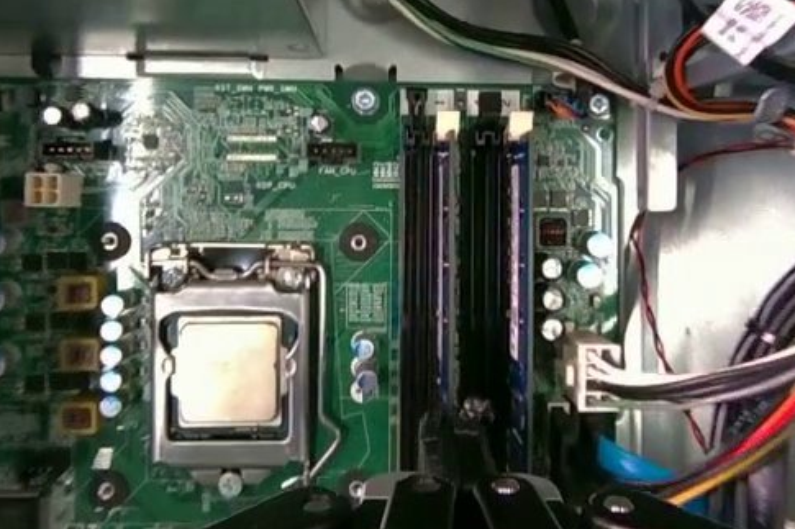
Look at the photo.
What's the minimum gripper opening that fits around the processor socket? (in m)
0.047m
